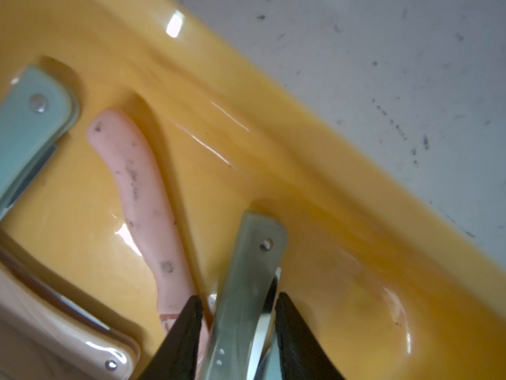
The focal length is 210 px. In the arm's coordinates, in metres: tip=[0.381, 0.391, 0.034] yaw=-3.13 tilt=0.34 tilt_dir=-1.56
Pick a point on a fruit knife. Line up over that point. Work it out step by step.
Fruit knife: pixel (248, 279)
Spot straight below the gripper: (237, 308)
Offset right in the picture ≈ 0.004 m
Offset up in the picture ≈ 0.017 m
Picture right, in the arm's axes = (cos(yaw), sin(yaw)) = (cos(-3.13), sin(-3.13)) = (-1.000, -0.012)
Picture up, in the arm's axes = (-sin(yaw), cos(yaw)) = (0.012, -1.000)
Move = offset right × picture right + offset up × picture up = 0.004 × (-1.000, -0.012) + 0.017 × (0.012, -1.000) = (-0.004, -0.017) m
Target = tip + move = (0.381, 0.391) + (-0.004, -0.017) = (0.377, 0.374) m
Length of the move = √((-0.004)² + (-0.017)²) = 0.017 m
Lined up already (within 0.02 m)? 0.017 < 0.02, so yes
